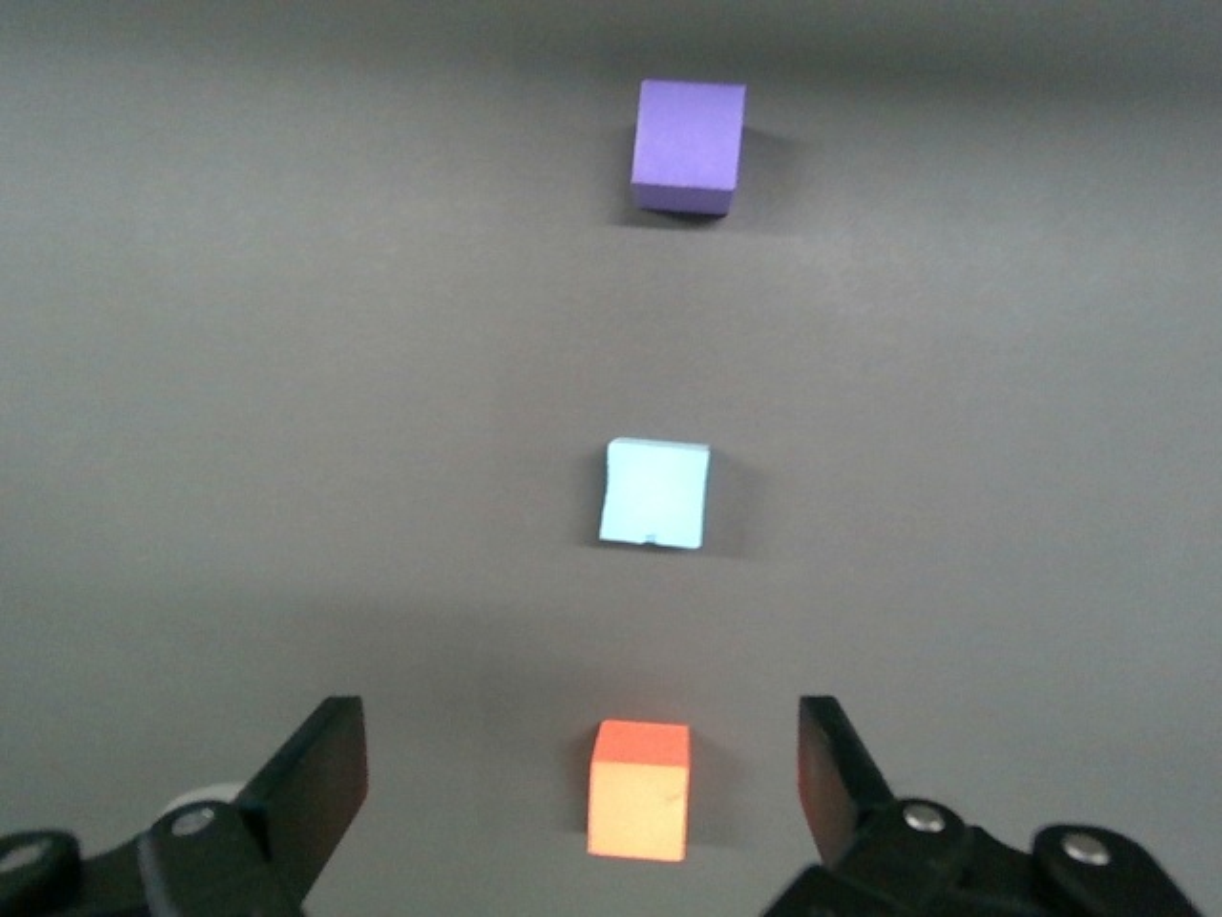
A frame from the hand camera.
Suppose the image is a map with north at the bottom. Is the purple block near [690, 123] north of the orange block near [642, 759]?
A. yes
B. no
B
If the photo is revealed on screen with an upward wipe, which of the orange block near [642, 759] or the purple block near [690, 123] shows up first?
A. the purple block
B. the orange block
B
